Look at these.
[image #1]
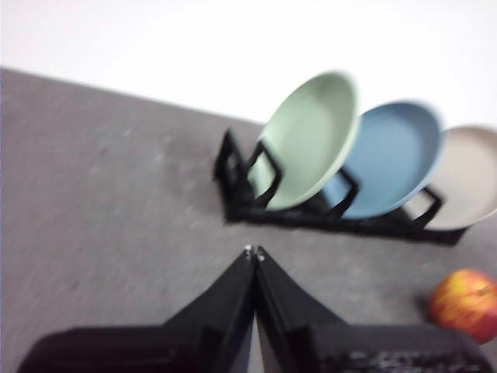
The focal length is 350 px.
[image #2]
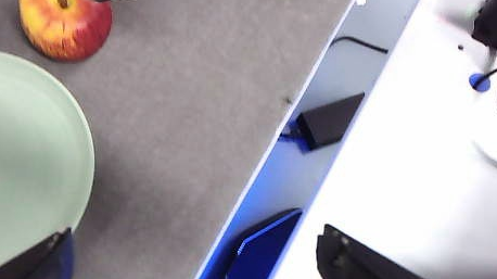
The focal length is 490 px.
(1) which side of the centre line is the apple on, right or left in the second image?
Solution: left
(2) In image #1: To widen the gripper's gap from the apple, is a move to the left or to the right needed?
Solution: left
